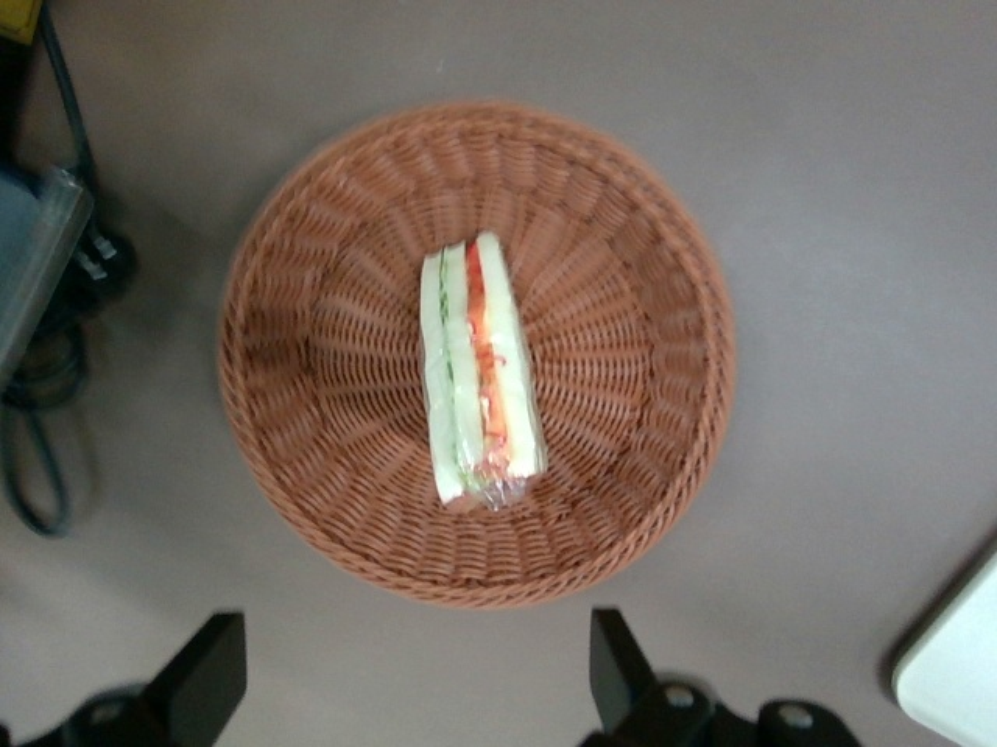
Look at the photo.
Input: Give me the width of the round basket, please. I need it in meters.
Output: 0.292
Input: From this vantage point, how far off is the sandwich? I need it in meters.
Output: 0.289
